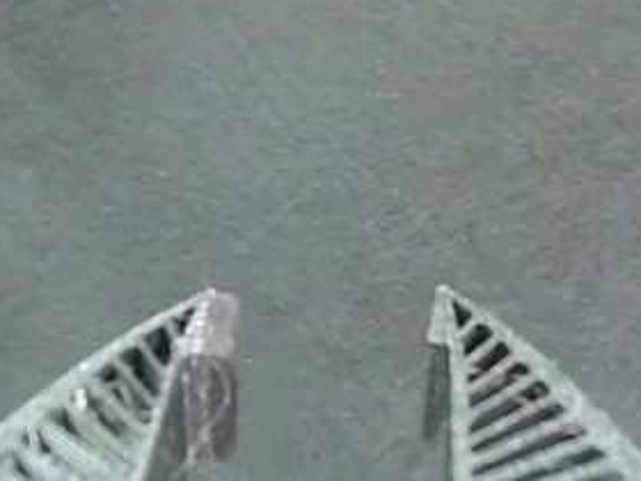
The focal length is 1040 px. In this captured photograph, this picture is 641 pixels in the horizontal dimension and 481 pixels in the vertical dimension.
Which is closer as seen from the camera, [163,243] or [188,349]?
[188,349]

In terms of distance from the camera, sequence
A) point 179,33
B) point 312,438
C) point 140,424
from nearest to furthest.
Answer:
point 140,424, point 312,438, point 179,33

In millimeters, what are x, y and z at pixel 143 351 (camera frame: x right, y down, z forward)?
(-20, 13, 120)

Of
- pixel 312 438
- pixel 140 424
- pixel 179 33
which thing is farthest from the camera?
pixel 179 33

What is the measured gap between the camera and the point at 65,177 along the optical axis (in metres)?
0.23

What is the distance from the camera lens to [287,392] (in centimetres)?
21.0

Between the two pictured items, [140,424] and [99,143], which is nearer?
[140,424]

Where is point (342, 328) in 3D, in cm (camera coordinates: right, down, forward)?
(0.4, 1.8, 21.7)

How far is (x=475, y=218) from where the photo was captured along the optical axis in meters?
0.23

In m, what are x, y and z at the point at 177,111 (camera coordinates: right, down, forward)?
(-0.033, -0.030, 0.236)

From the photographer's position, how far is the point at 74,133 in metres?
0.23

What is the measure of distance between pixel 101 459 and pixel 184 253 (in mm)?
120

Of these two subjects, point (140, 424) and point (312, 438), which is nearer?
point (140, 424)

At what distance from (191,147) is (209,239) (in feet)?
0.08

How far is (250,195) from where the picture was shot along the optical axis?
0.23m

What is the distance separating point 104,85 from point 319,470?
0.10 metres

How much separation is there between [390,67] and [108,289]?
8.5cm

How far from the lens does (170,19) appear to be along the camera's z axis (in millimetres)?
246

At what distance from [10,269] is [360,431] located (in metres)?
0.08

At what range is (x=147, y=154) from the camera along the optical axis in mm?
230

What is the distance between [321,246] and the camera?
0.736 feet

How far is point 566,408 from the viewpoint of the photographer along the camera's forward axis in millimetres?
109

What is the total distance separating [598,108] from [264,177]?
0.266 ft
